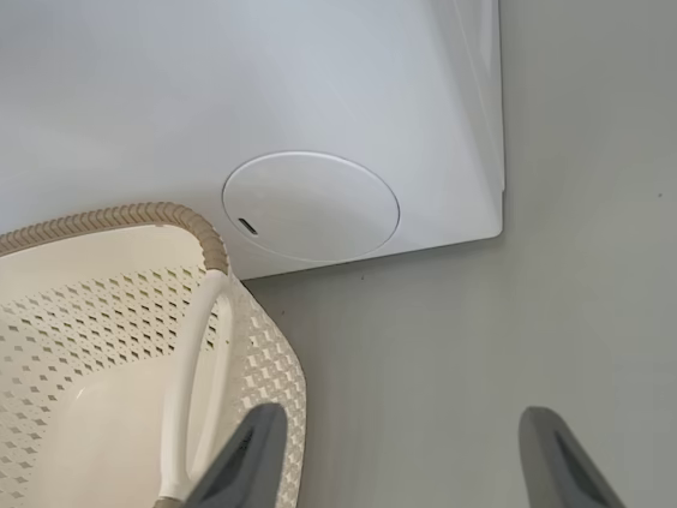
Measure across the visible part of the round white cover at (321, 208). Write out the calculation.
Physical span ≈ 10.6 cm
Edges: (223, 208), (400, 208)
Apparent span = 400 - 223 = 177 px
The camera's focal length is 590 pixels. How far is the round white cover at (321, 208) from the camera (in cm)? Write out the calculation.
Distance from the camera = focal length × physical span / apparent span = 590 × 10.6 / 177 = 35.3 cm
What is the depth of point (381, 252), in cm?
38.8
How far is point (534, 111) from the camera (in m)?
0.425
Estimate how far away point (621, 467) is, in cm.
30.3
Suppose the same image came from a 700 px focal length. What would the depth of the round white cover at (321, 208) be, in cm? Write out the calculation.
Distance from the camera = focal length × physical span / apparent span = 700 × 10.6 / 177 = 41.9 cm
